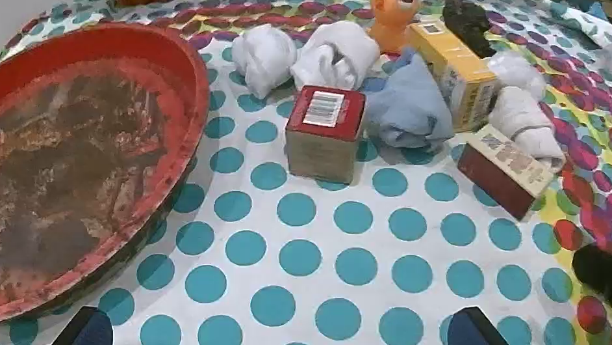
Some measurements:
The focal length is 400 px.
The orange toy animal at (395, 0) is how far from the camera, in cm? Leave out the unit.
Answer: 31.1
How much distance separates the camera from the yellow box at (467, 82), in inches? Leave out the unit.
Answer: 9.9
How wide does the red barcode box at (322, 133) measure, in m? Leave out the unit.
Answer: 0.043
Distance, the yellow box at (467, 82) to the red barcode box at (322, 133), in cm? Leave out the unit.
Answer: 11.5
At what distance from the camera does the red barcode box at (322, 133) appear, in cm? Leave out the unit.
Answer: 23.4
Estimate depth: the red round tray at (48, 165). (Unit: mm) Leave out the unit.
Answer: 298
